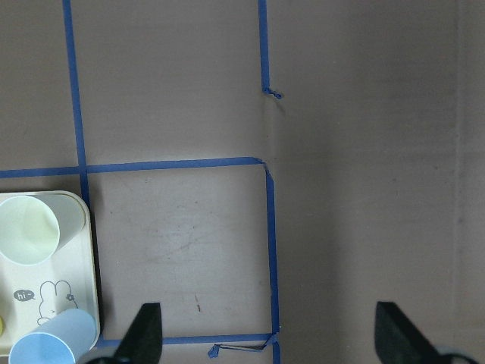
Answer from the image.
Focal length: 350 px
- Is the cup at 39,223 still farther away than 190mm along the line the tool tip is pointing?
- Yes.
- Left or right: where is the cup at 39,223 relative to the jaws?
- Left.
